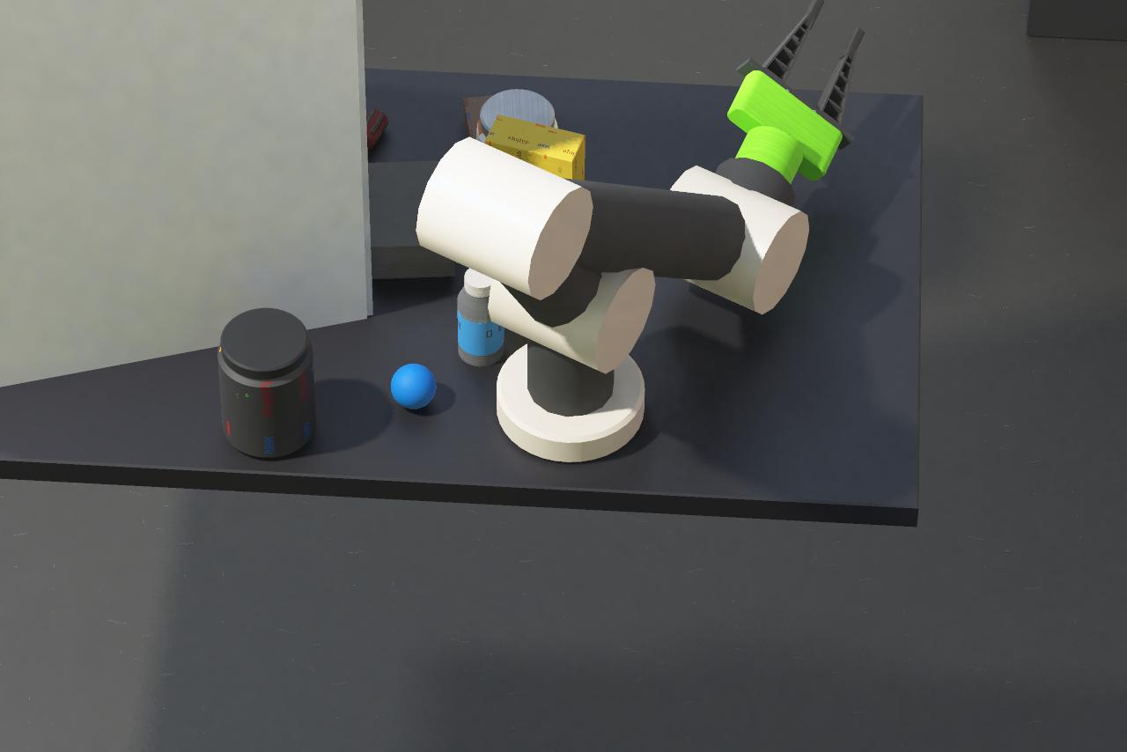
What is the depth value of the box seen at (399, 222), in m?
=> 4.27 m.
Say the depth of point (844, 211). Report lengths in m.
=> 4.34 m.
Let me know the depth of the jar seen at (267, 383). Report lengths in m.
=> 4.04 m.
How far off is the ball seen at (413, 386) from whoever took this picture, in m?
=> 4.13 m.
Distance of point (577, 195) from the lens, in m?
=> 3.81 m.
